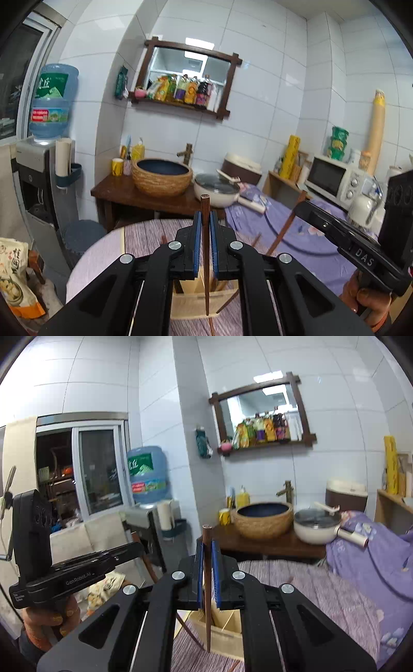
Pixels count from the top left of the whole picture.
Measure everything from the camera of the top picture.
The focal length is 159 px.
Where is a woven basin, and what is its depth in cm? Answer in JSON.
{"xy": [162, 178], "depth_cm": 80.0}
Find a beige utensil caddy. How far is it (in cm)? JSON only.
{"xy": [196, 301], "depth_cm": 23.4}
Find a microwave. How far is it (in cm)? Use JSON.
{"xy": [333, 181], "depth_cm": 76.5}
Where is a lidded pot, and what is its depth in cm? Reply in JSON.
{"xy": [216, 190], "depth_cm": 85.7}
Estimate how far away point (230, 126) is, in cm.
120.4
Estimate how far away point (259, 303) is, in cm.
4.1
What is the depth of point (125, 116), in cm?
104.8
